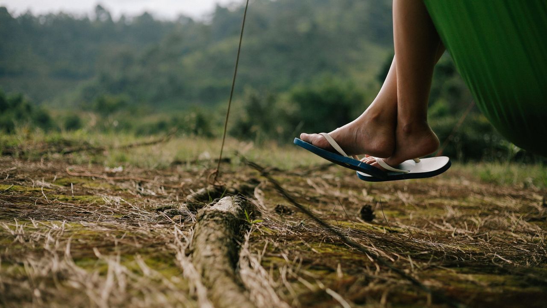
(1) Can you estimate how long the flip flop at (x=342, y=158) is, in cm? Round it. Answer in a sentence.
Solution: I'd say 24 cm.
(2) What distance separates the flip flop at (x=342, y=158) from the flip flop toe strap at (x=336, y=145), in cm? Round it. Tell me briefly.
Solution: approx 4 cm
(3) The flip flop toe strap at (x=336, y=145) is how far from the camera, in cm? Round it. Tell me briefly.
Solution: 89 cm or so.
